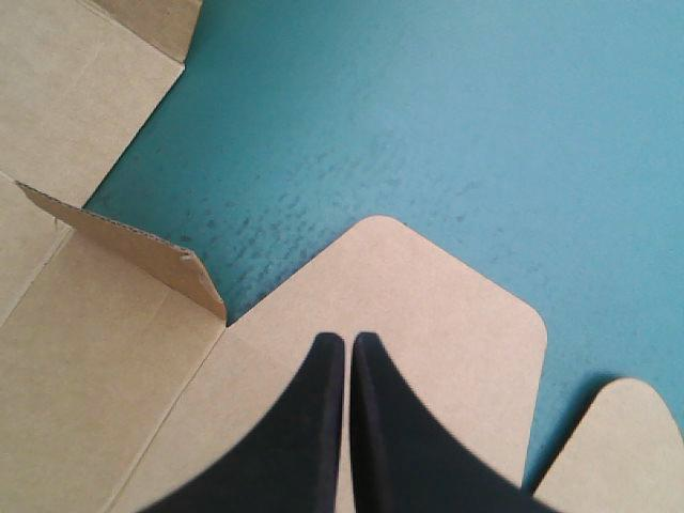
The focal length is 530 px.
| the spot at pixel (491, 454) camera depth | 11.6 inches. |
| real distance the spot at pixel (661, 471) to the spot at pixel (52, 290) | 13.8 inches. |
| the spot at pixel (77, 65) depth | 11.7 inches. |
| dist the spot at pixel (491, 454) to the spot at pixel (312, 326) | 4.8 inches. |
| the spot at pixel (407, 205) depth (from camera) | 12.0 inches. |
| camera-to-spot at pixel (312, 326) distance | 11.6 inches. |
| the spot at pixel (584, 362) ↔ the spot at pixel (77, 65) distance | 13.0 inches. |
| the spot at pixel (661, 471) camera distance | 11.8 inches. |
